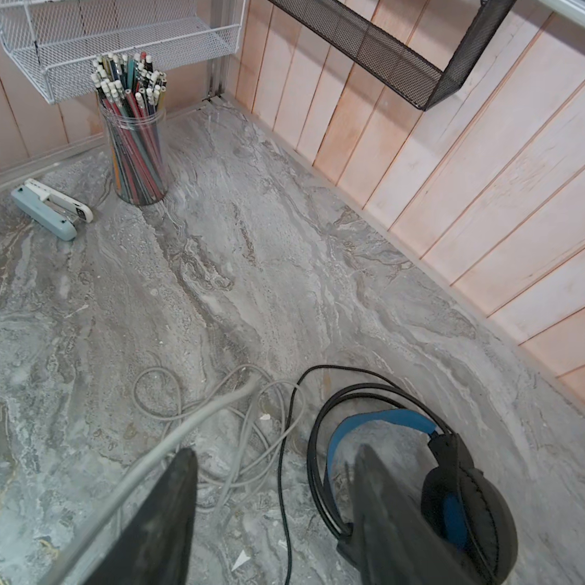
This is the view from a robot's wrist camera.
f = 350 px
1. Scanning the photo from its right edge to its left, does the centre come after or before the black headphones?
after
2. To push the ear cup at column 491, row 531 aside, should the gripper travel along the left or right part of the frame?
right
